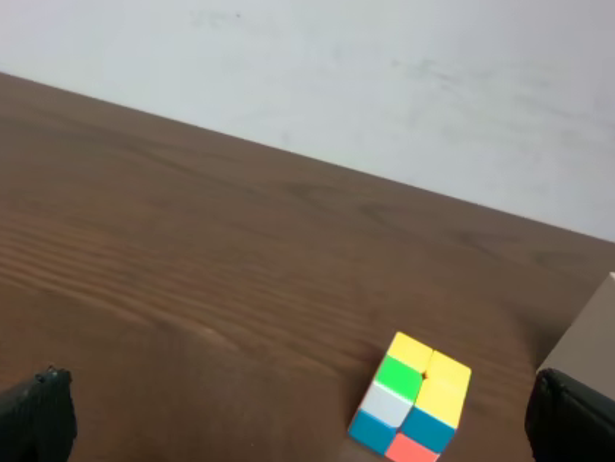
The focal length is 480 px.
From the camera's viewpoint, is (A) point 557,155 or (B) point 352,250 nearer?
(B) point 352,250

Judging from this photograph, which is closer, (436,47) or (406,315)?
(406,315)

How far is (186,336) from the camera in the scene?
319 millimetres

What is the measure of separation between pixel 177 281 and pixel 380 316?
0.540 feet

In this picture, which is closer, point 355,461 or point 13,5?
point 355,461

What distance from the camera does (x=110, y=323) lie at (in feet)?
1.02

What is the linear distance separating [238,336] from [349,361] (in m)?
0.08

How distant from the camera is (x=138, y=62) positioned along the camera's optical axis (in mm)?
588

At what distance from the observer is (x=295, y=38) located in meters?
0.55

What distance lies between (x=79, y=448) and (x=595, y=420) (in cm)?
24.4

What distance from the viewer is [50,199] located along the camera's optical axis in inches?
16.06

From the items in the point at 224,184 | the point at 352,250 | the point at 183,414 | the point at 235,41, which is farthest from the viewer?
the point at 235,41

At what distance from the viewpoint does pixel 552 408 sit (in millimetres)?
87

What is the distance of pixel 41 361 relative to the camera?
27.4cm

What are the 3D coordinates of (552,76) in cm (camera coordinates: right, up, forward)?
(27.7, 17.4, 53.9)

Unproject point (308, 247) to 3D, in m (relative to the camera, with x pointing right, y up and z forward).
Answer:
(0.001, -0.016, 0.449)

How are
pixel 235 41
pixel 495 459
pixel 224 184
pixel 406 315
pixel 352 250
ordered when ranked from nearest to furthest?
pixel 495 459 → pixel 406 315 → pixel 352 250 → pixel 224 184 → pixel 235 41

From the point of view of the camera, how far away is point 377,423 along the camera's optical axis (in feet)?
0.88

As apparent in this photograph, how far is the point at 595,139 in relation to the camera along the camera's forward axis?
1.869 ft

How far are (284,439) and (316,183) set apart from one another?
34.4cm

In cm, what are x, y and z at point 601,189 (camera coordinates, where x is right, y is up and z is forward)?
(36.8, 5.2, 60.2)

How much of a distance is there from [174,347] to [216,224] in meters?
0.16

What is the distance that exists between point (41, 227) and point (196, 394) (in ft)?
0.66
